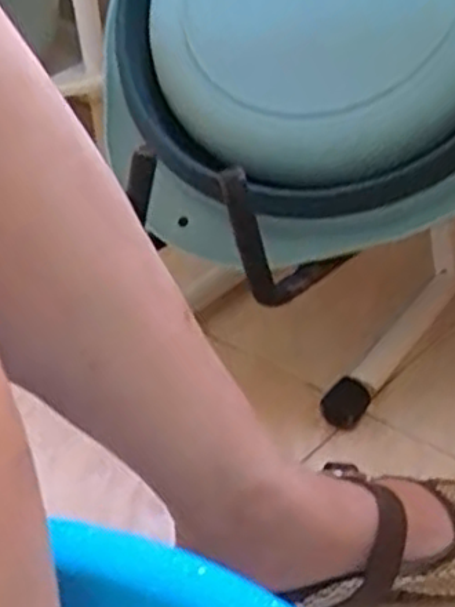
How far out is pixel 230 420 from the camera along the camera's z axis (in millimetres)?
443

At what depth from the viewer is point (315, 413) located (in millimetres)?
671

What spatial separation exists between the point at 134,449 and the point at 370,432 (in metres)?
0.267

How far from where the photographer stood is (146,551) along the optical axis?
13.99 inches

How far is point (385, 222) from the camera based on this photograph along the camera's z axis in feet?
1.880

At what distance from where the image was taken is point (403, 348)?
2.739 ft

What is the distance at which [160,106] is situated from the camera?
2.167 ft

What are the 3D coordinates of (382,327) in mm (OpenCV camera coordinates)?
(157, 25, 853)

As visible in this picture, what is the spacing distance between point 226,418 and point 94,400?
69 millimetres

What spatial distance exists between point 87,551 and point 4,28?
0.218m

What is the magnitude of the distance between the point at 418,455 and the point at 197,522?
23.9cm

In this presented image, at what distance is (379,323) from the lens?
856 millimetres

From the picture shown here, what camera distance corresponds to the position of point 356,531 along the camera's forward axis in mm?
470

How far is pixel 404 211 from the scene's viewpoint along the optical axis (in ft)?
1.862

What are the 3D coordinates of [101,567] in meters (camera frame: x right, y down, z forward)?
(-0.053, 0.112, 0.359)

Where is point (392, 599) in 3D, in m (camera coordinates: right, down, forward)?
(0.105, 0.189, 0.526)

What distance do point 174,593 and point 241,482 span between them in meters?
0.112
